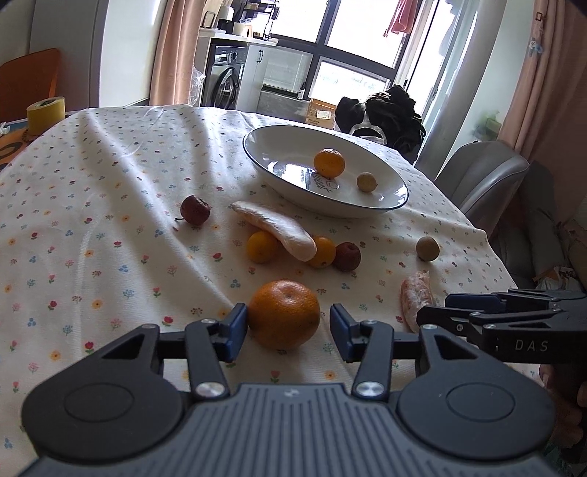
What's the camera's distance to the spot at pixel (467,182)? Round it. Estimated at 40 inches.
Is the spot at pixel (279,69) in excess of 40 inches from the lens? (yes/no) yes
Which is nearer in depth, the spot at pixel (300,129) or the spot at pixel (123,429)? The spot at pixel (123,429).
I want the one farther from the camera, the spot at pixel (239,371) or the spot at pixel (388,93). The spot at pixel (388,93) is farther.
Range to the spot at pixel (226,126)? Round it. Close to 17 inches.
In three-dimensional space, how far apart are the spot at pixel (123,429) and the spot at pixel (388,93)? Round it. I'd say 58 inches.
